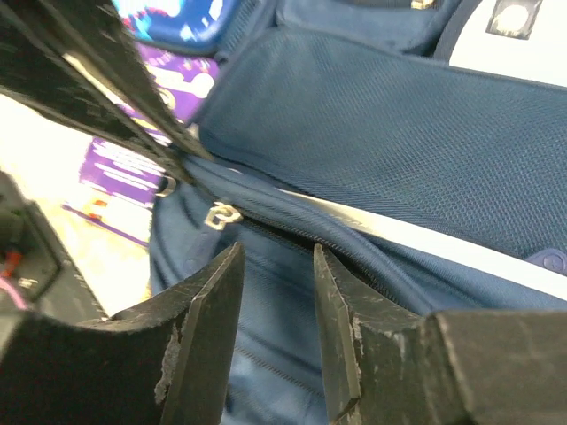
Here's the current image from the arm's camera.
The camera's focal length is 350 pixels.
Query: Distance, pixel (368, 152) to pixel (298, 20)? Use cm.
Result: ~13.1 cm.
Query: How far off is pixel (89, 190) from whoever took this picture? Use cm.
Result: ~36.7 cm.
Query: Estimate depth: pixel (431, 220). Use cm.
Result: ~15.8 cm.
